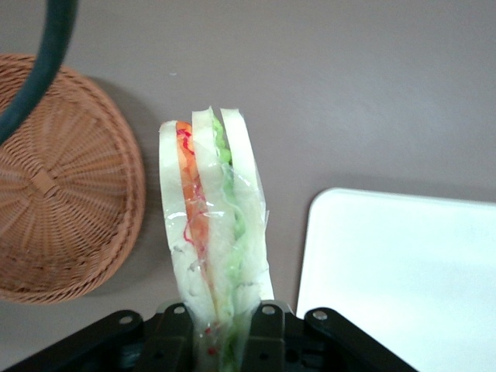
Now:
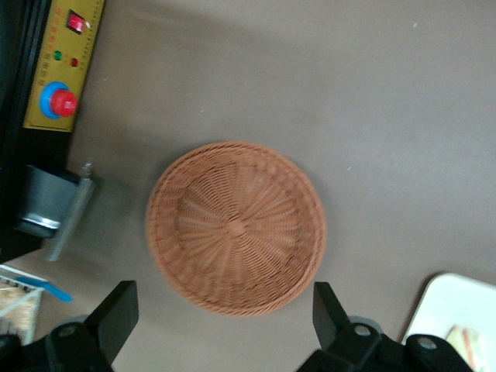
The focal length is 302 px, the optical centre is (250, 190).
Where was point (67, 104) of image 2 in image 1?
out of view
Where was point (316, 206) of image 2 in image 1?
[115, 122]
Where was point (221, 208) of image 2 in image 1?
[18, 161]
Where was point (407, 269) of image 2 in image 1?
[279, 195]
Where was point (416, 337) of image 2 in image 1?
on the gripper
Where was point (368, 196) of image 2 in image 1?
[205, 107]
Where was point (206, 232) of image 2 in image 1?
[8, 198]
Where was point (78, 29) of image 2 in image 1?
out of view
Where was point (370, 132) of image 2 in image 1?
[186, 21]
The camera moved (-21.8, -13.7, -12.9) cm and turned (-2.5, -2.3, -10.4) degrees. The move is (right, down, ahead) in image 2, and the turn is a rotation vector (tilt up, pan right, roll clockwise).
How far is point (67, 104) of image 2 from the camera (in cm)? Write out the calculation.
Same point in image 1: out of view, so can't triangulate
Estimated depth ≈ 46.3 cm
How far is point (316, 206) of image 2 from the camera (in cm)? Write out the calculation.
Same point in image 1: (115, 122)
Lens distortion: small
Corrected for the turn = (115, 122) rotated by (2.5, 2.3, 10.4) degrees = (143, 87)
Disparity in x = 143 - 316 = -173 px
Pixels from centre = 143 - 250 = -107 px
Depth = (focal length × move right - pixels from centre × move ahead) / disparity = (302 × (-21.8) - (-107) × (-12.9)) / (-173) = (-6583.6 - 1380.3) / (-173) = -7963.9 / (-173) = 46.0 cm
